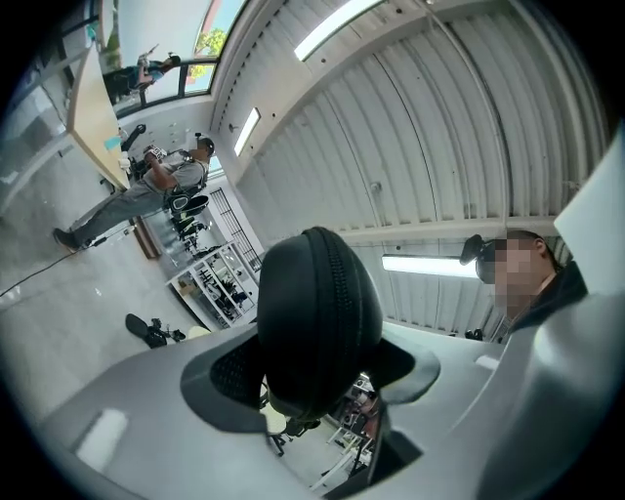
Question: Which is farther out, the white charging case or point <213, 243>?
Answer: I can't tell, because I don't see any white charging case.

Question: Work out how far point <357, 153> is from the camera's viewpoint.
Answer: Around 1.51 meters

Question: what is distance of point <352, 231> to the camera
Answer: Around 2.11 meters

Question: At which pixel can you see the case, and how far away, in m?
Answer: <319, 317>, 0.09 meters

